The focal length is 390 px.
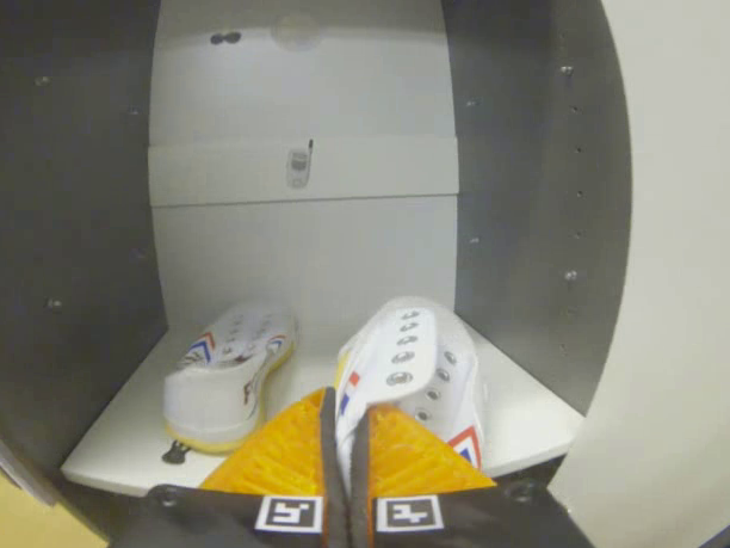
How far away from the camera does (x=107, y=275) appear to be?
274 millimetres

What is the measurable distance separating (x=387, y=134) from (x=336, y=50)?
0.128 metres

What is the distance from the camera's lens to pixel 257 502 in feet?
0.238

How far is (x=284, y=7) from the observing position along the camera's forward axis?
0.346 m

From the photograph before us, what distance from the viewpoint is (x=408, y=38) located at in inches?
14.95

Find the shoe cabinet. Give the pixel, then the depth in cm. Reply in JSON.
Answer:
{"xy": [41, 184], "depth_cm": 17.6}

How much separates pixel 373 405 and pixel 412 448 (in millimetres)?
33

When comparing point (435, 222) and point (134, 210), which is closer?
point (134, 210)

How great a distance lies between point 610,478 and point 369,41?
0.518 meters

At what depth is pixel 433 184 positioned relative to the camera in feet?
1.386

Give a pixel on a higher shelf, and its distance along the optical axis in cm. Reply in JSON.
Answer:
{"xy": [303, 172], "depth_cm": 39.7}

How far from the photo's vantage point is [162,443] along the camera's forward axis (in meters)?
0.205

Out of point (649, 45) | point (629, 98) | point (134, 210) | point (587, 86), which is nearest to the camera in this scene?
point (649, 45)

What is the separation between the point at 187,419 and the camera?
192mm

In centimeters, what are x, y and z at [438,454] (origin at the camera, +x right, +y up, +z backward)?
(2.2, -6.3, -10.5)

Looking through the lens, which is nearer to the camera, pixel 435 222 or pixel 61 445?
pixel 61 445

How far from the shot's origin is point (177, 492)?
2.78 inches

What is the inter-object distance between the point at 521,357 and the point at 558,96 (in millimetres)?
243

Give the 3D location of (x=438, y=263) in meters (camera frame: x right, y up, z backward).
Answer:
(0.085, 0.013, -0.449)
